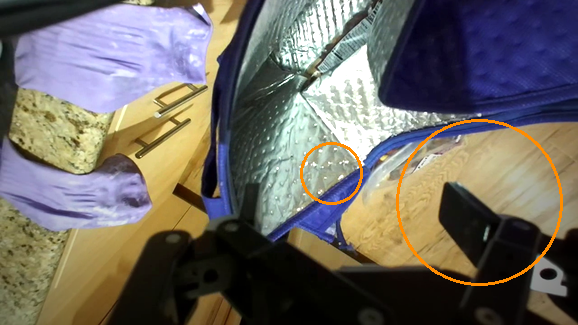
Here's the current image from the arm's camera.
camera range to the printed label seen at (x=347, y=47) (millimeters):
288
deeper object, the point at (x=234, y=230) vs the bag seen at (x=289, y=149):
bag seen at (x=289, y=149)
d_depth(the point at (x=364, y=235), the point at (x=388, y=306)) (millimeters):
1416
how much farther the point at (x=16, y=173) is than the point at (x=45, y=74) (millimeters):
58
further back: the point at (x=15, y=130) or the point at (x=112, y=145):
point at (x=112, y=145)
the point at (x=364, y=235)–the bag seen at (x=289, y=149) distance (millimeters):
1305
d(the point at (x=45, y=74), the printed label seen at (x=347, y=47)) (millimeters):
296
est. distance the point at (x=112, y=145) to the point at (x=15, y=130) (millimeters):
137
